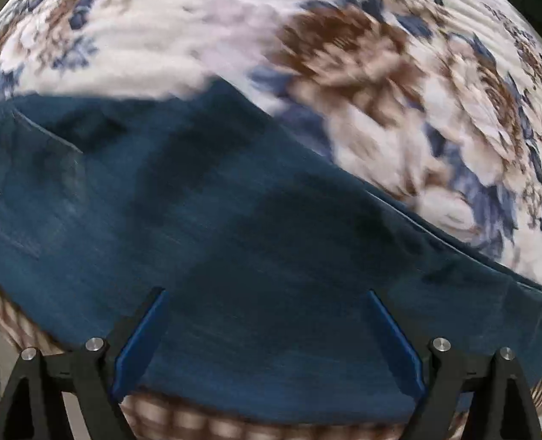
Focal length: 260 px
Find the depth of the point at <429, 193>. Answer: 17.7 cm
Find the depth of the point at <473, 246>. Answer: 17.2 cm
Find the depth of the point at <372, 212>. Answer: 15.5 cm
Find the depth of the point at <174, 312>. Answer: 13.6 cm
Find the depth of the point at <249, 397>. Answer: 13.3 cm
